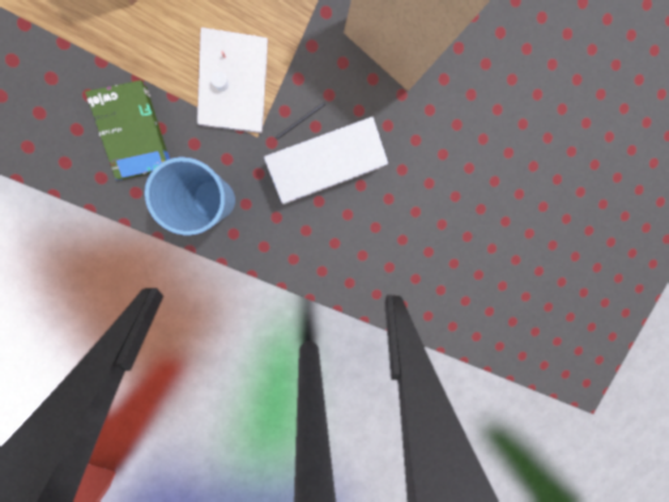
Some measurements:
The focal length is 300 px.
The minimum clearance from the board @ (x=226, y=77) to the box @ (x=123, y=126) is 4.5 centimeters.
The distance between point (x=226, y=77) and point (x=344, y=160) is 16.4 centimeters.
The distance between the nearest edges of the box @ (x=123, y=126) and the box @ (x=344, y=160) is 11.2 centimeters.
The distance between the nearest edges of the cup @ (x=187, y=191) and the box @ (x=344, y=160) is 4.8 centimeters.
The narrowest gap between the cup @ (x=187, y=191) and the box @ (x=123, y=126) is 3.2 centimeters.
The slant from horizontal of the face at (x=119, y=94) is 0°.
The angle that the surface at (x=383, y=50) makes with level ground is 90°.
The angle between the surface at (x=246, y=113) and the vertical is 90°.
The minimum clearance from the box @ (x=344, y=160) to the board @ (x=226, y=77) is 3.3 centimeters.
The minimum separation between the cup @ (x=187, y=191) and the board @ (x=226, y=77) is 5.9 centimeters.
